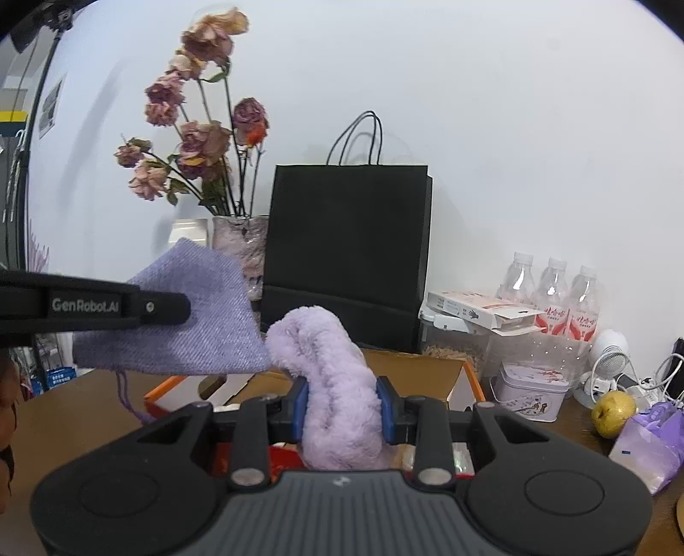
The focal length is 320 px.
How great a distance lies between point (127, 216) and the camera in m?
0.78

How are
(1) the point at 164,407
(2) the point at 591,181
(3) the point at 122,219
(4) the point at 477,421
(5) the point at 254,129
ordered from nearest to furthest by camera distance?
(4) the point at 477,421, (1) the point at 164,407, (5) the point at 254,129, (2) the point at 591,181, (3) the point at 122,219

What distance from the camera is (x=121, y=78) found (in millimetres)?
688

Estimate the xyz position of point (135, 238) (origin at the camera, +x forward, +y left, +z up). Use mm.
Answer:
(775, 611, 207)

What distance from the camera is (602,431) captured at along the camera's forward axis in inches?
11.97

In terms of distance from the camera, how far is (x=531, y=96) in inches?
15.01

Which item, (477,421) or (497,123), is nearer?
(477,421)

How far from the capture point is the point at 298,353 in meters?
0.15

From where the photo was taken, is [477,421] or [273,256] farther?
[273,256]

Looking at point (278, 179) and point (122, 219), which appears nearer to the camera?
point (278, 179)

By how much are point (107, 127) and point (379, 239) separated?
108.8 cm

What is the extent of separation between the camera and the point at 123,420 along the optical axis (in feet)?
1.02

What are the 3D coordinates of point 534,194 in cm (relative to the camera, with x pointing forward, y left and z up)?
(42.9, -31.3, 18.7)

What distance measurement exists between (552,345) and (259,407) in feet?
1.61

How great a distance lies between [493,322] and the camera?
36.0cm

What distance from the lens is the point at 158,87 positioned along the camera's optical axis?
12.88 inches

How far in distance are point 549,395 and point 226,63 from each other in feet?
2.05

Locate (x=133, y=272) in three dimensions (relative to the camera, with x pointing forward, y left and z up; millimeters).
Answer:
(812, 640, 110)

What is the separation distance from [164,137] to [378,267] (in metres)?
0.70

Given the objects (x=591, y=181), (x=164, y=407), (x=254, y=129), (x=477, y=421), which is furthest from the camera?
(x=591, y=181)

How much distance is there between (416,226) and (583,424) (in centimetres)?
38.8

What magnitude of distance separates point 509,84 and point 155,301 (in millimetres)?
595

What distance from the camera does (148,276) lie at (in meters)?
0.17
